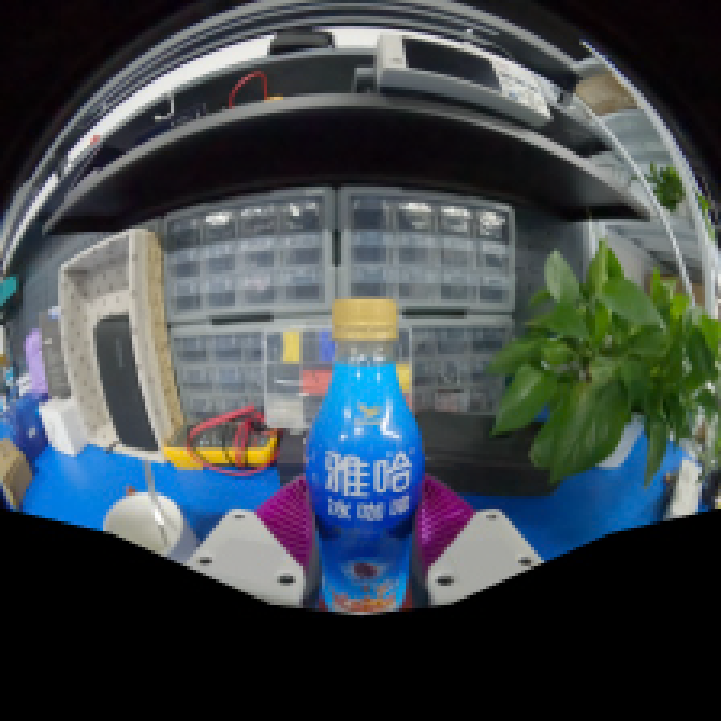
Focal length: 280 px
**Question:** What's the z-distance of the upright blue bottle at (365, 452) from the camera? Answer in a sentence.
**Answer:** The upright blue bottle at (365, 452) lies at roughly 94 mm from the camera.

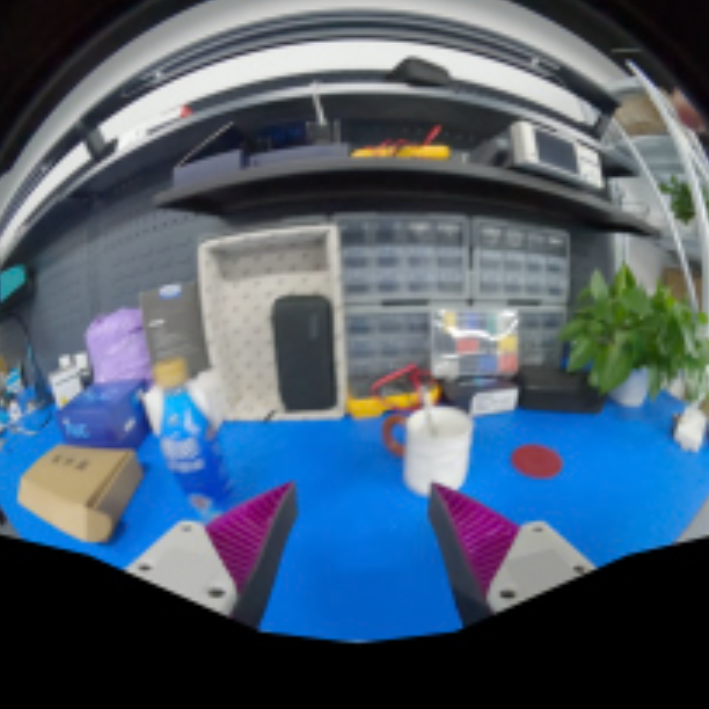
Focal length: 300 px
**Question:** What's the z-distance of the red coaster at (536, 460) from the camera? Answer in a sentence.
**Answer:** The red coaster at (536, 460) lies at roughly 443 mm from the camera.

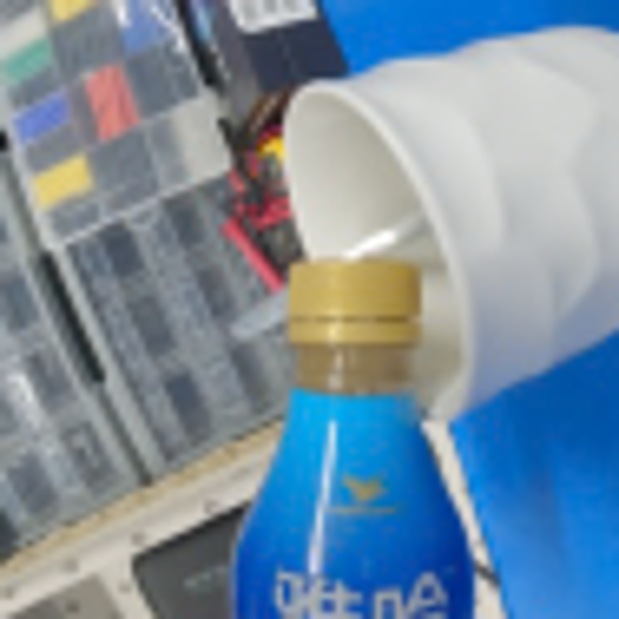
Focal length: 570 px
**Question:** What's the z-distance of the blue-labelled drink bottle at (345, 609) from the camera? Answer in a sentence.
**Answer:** The blue-labelled drink bottle at (345, 609) lies at roughly 89 mm from the camera.

